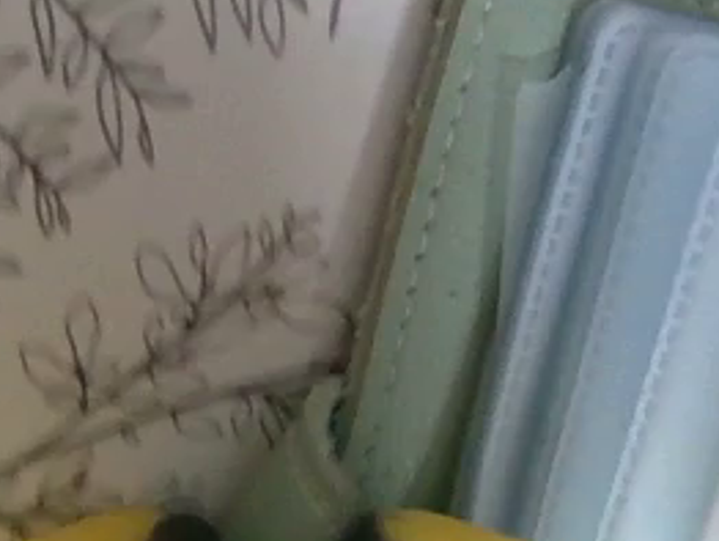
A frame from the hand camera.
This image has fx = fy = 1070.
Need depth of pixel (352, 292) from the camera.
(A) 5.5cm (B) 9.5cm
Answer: B
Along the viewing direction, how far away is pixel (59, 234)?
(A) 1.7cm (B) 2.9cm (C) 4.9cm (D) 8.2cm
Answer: D
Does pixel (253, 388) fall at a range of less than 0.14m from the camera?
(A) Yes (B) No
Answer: A
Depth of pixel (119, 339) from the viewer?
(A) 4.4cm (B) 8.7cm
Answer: B
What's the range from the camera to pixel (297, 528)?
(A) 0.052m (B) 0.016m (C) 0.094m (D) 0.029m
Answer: C
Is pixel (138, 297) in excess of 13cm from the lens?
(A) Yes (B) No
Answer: B
